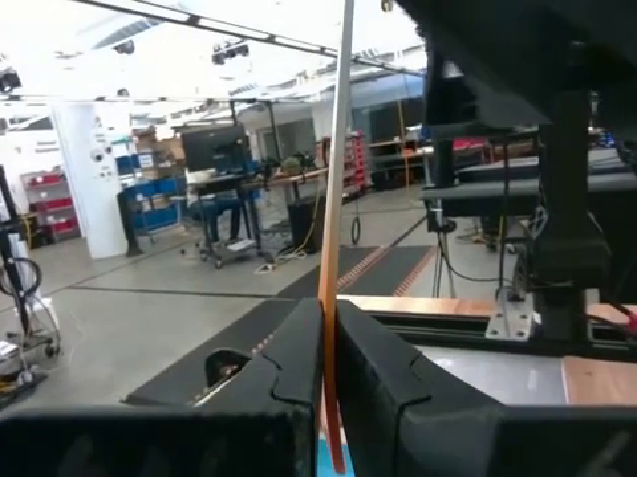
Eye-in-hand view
Estimate depth: the point at column 247, row 56.
Answer: 558 cm
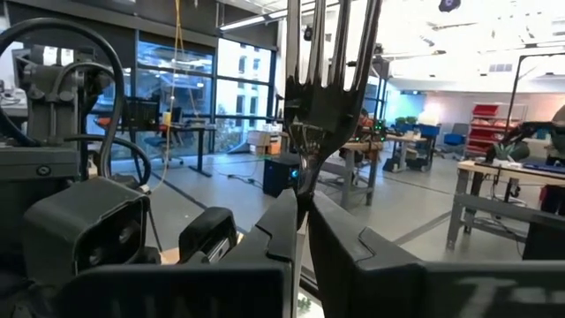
Estimate depth: the point at column 166, row 170.
Answer: 409 cm
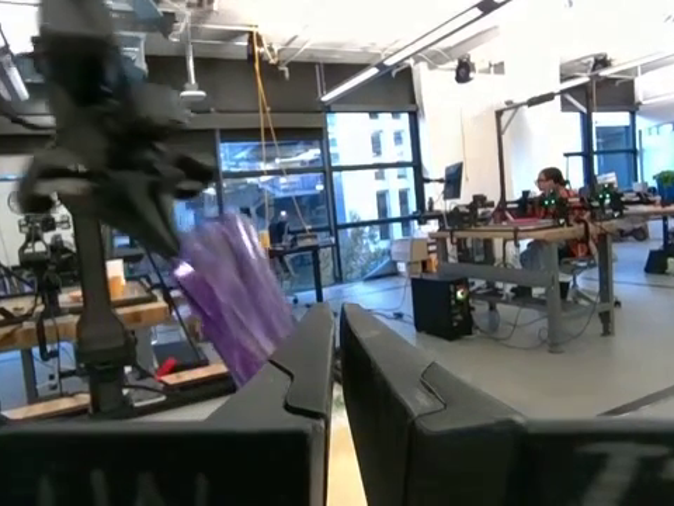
Estimate depth: the point at column 299, row 294.
Answer: 464 cm
